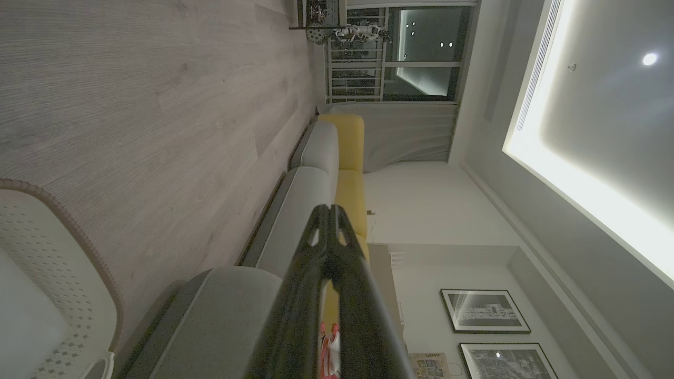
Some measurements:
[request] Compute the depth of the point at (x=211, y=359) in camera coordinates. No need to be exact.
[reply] ~0.52 m
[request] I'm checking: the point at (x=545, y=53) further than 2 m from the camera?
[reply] yep
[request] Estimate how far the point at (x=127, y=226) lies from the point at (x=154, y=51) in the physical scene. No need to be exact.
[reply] ~0.45 m
